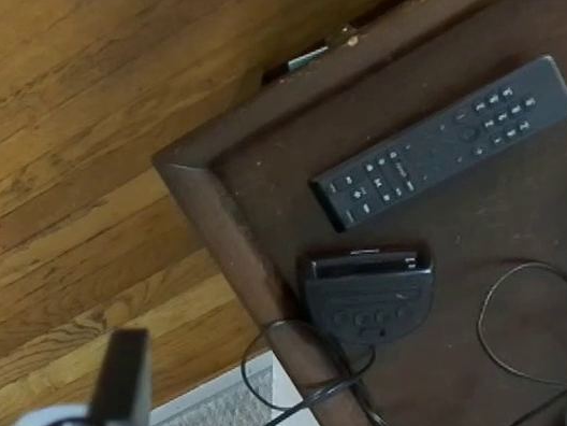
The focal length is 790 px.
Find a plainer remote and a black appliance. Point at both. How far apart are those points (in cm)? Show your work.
Plainer remote: at (441, 143), depth ~ 53.9 cm
Black appliance: at (371, 296), depth ~ 56.4 cm
Offset in the image plane ~ 11.4 cm
Depth offset = 56.4 - 53.9 = 2.5 cm
Total distance = sqrt(offset in the image plane**2 + depth offset**2) = sqrt(11.4**2 + 2.5**2) = 11.7 cm
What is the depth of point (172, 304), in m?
1.36
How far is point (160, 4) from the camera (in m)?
1.18
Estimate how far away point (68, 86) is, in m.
1.24
